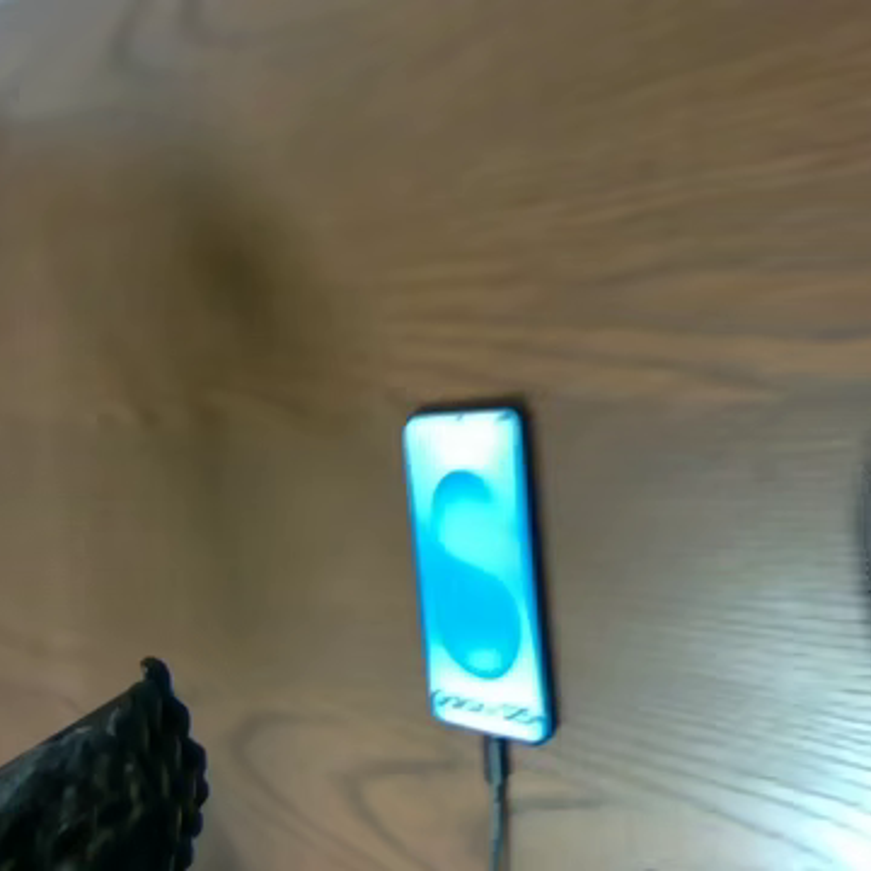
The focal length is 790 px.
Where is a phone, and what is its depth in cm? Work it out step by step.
Pixel: (468, 443)
Edges: (463, 406), (492, 734)
Size in the image = √((492 − 463)² + (734 − 406)²) = 329 px
True size ≈ 15.9 cm
Distance from the camera = focal length × true size ÷ size in the image = 790 × 15.9 ÷ 329 = 38.2 cm
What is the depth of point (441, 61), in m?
0.369
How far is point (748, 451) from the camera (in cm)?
30.1
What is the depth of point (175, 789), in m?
0.091
